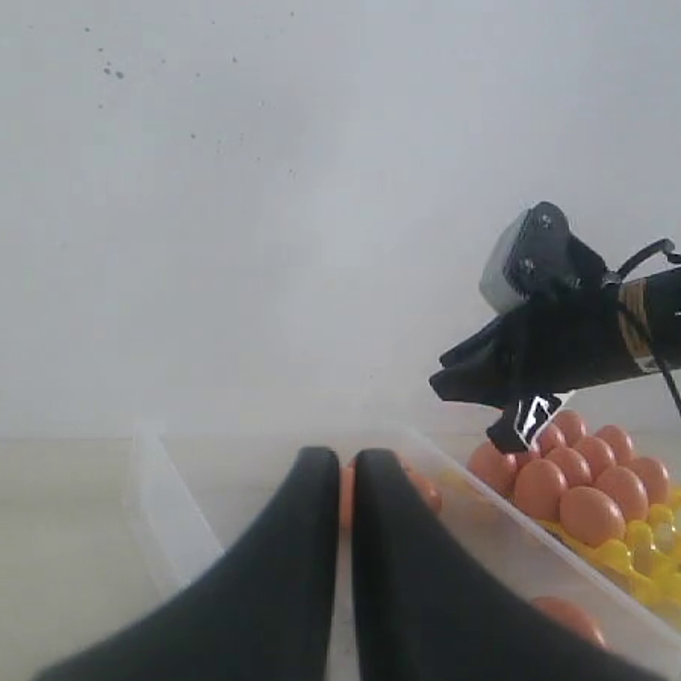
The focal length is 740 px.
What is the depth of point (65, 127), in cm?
56.8
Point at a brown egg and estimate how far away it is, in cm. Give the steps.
Location: (590, 515)
Opposite edges: (560, 517), (622, 517)
Apparent size = 622 − 560 = 62 px
Actual size ≈ 4.8 cm
Depth = focal length × actual size / apparent size = 740 × 4.8 / 62 = 57.3 cm
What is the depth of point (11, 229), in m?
0.58
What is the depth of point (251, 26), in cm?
58.2
